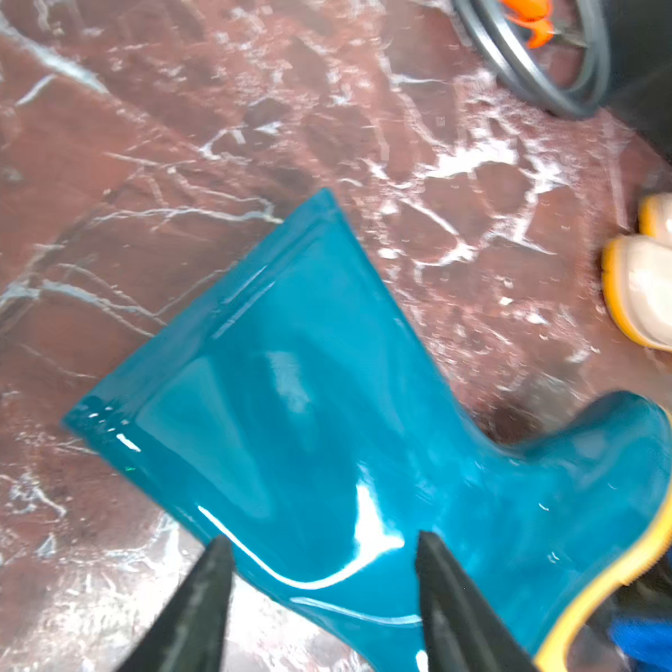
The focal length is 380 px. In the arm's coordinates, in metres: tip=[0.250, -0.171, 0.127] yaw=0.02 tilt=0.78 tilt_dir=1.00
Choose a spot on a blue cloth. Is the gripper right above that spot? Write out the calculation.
Blue cloth: pixel (666, 645)
Spot straight below the gripper: (228, 479)
Error right in the picture: about 0.269 m
Error up in the picture: about -0.113 m
Picture right, in the arm's axes = (cos(yaw), sin(yaw)) = (cos(0.02), sin(0.02)) = (1.000, 0.020)
Picture up, in the arm's axes = (-sin(yaw), cos(yaw)) = (-0.020, 1.000)
Move = error right * picture right + error up * picture up = 0.269 * (1.000, 0.020) + (-0.113) * (-0.020, 1.000) = (0.271, -0.108) m
Target = tip + move = (0.250, -0.171) + (0.271, -0.108) = (0.521, -0.279) m
Distance to move = sqrt(0.271^2 + (-0.108)^2) = 0.292 m
Lined up (within 0.02 m)? 0.292 >= 0.02, so no
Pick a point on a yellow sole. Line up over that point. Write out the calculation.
Yellow sole: pixel (651, 547)
Spot straight below the gripper: (228, 479)
Error right in the picture: about 0.222 m
Error up in the picture: about -0.045 m
Picture right, in the arm's axes = (cos(yaw), sin(yaw)) = (cos(0.02), sin(0.02)) = (1.000, 0.020)
Picture up, in the arm's axes = (-sin(yaw), cos(yaw)) = (-0.020, 1.000)
Move = error right * picture right + error up * picture up = 0.222 * (1.000, 0.020) + (-0.045) * (-0.020, 1.000) = (0.223, -0.041) m
Target = tip + move = (0.250, -0.171) + (0.223, -0.041) = (0.473, -0.212) m
Distance to move = sqrt(0.223^2 + (-0.041)^2) = 0.227 m
Lined up before moving (within 0.02 m)? 0.227 >= 0.02, so no
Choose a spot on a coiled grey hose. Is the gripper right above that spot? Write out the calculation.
Coiled grey hose: pixel (498, 47)
Spot straight below the gripper: (228, 479)
Error right in the picture: about 0.216 m
Error up in the picture: about 0.304 m
Picture right, in the arm's axes = (cos(yaw), sin(yaw)) = (cos(0.02), sin(0.02)) = (1.000, 0.020)
Picture up, in the arm's axes = (-sin(yaw), cos(yaw)) = (-0.020, 1.000)
Move = error right * picture right + error up * picture up = 0.216 * (1.000, 0.020) + 0.304 * (-0.020, 1.000) = (0.210, 0.308) m
Target = tip + move = (0.250, -0.171) + (0.210, 0.308) = (0.460, 0.137) m
Distance to move = sqrt(0.210^2 + 0.308^2) = 0.373 m
Lined up (within 0.02 m)? 0.373 >= 0.02, so no
